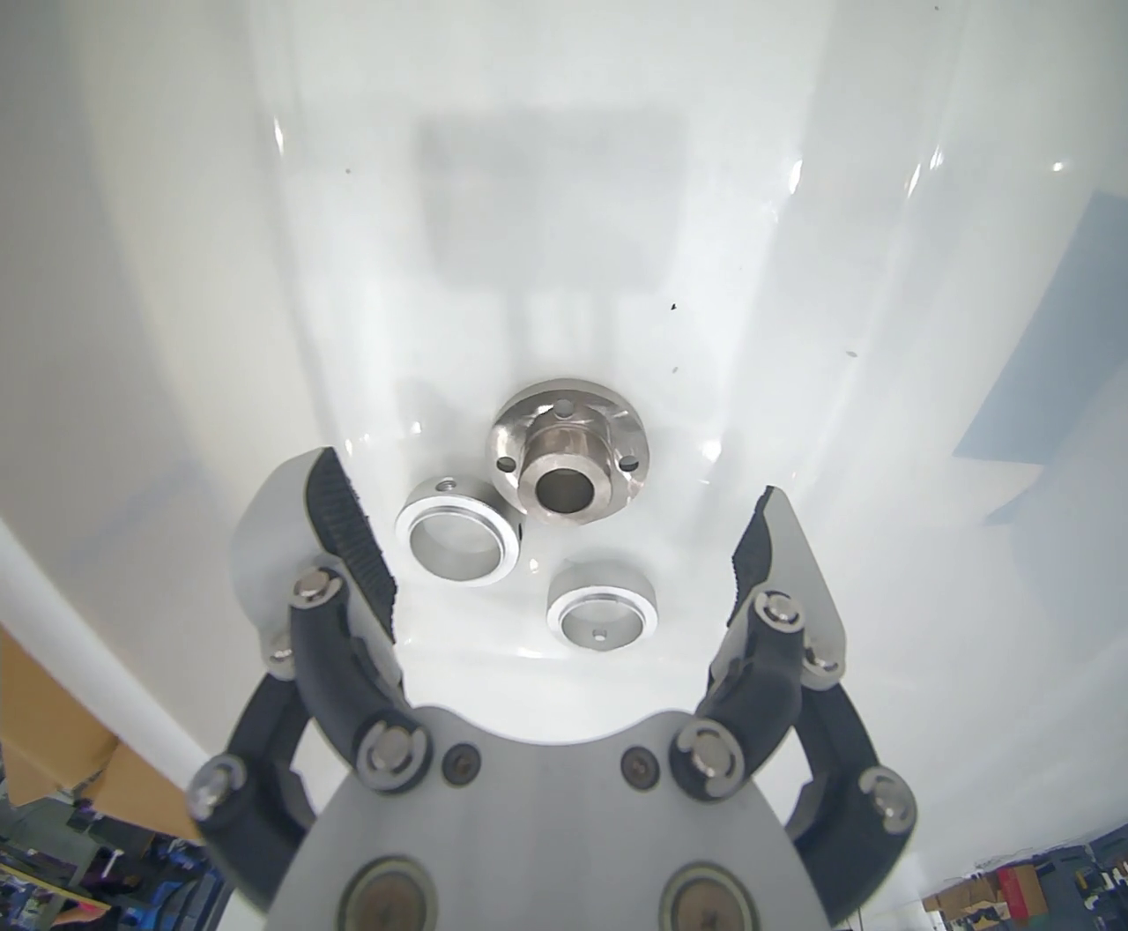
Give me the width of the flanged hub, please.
2.1 in
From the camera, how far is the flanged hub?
4.9 in
